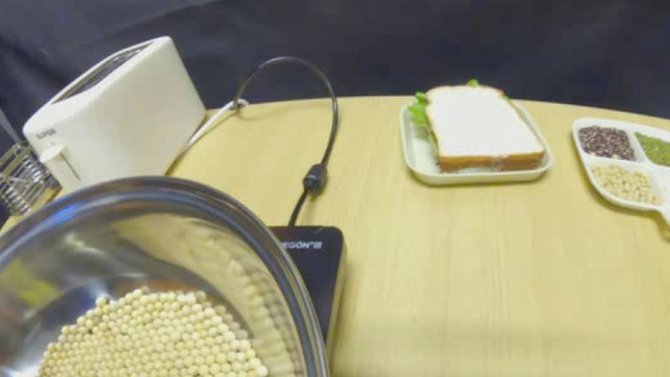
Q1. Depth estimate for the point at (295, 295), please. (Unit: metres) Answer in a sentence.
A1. The distance from the camera to the point at (295, 295) is 0.14 metres.

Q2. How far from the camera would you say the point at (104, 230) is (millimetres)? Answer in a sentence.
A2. In this image, the depth of the point at (104, 230) is roughly 227 millimetres.

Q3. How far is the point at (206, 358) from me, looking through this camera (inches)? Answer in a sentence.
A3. Measured from the camera, the point at (206, 358) is 8 inches away.

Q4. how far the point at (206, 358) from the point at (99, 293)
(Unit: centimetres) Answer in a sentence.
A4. As the crow flies, the point at (206, 358) to the point at (99, 293) is 10 centimetres.

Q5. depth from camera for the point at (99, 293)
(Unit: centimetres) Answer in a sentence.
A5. The depth of the point at (99, 293) is 24 centimetres.

